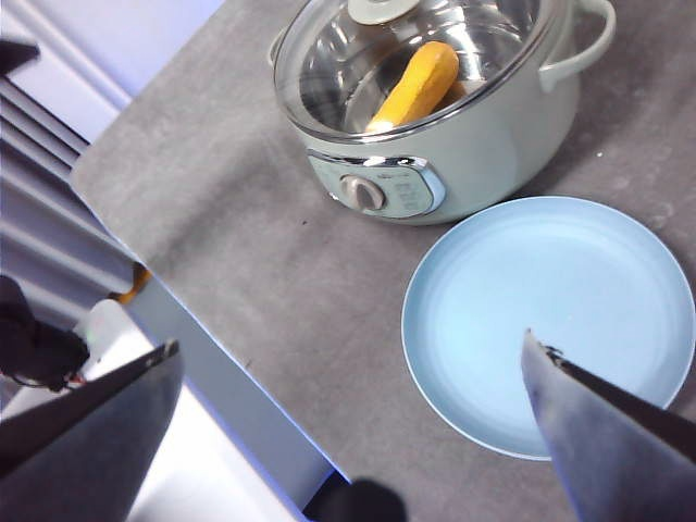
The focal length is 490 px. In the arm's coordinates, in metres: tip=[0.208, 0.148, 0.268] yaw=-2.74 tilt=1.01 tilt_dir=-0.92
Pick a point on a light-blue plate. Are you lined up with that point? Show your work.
Light-blue plate: pixel (567, 269)
Going straight down, the gripper lands at: (492, 497)
Offset right in the picture: about 0.083 m
Offset up in the picture: about 0.155 m
Picture right, in the arm's axes = (cos(yaw), sin(yaw)) = (cos(-2.74), sin(-2.74)) = (-0.920, -0.391)
Picture up, in the arm's axes = (-sin(yaw), cos(yaw)) = (0.391, -0.920)
Move = offset right * picture right + offset up * picture up = 0.083 * (-0.920, -0.391) + 0.155 * (0.391, -0.920) = (-0.016, -0.175) m
Target = tip + move = (0.208, 0.148) + (-0.016, -0.175) = (0.192, -0.027) m
Length of the move = sqrt((-0.016)^2 + (-0.175)^2) = 0.176 m
Lined up (within 0.02 m)? 0.176 >= 0.02, so no
